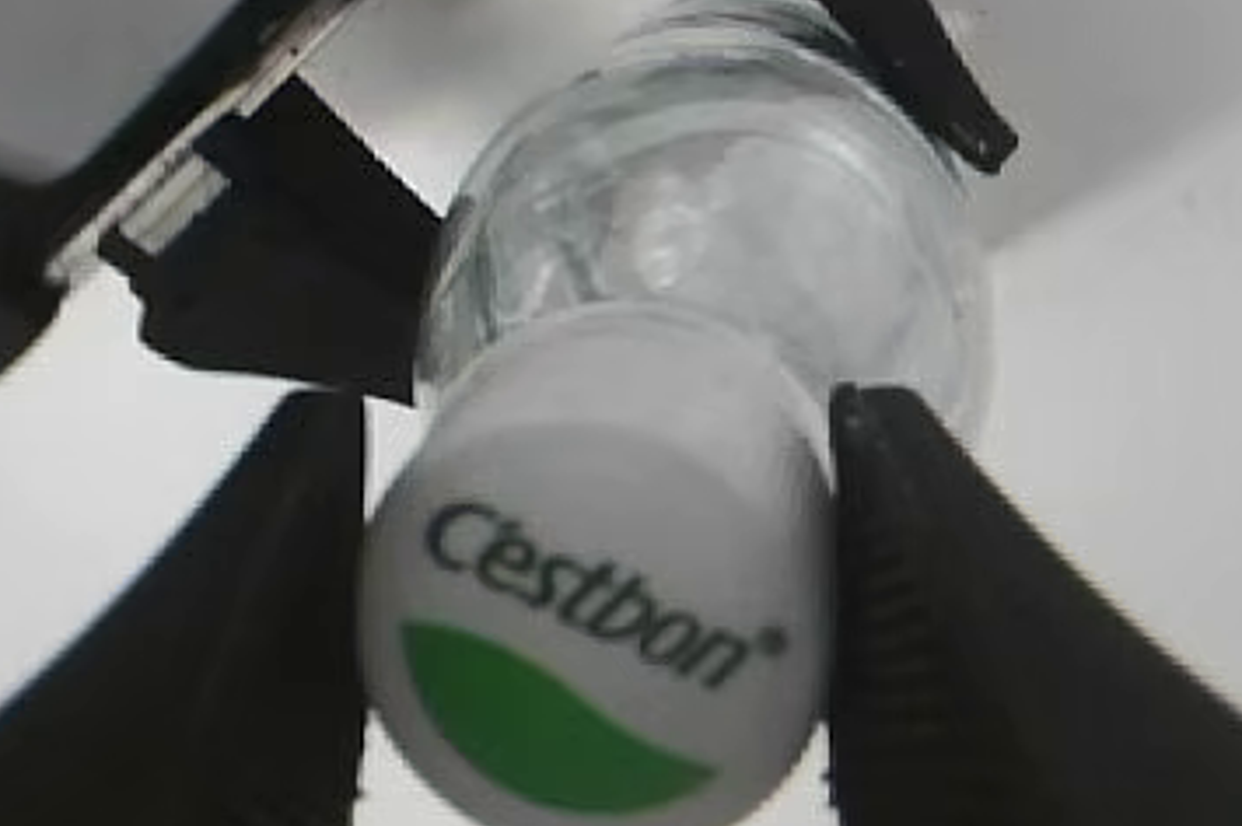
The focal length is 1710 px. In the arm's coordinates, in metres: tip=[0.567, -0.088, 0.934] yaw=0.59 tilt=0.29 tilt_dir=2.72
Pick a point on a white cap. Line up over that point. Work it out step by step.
White cap: pixel (596, 582)
Spot straight below the gripper: (603, 529)
Offset right in the picture ~ 0.003 m
Offset up in the picture ~ 0.006 m, after correcting for the viewing angle (in raw pixels, the point is below the landing spot)
Picture right, in the arm's axes = (cos(yaw), sin(yaw)) = (cos(0.59), sin(0.59)) = (0.831, 0.556)
Picture up, in the arm's axes = (-sin(yaw), cos(yaw)) = (-0.556, 0.831)
Move = offset right * picture right + offset up * picture up = 0.003 * (0.831, 0.556) + 0.006 * (-0.556, 0.831) = (-0.001, 0.007) m
Target = tip + move = (0.567, -0.088) + (-0.001, 0.007) = (0.566, -0.081) m
Length of the move = sqrt((-0.001)**2 + 0.007**2) = 0.007 m
Lined up before the move (within 0.02 m)? 0.007 < 0.02, so yes
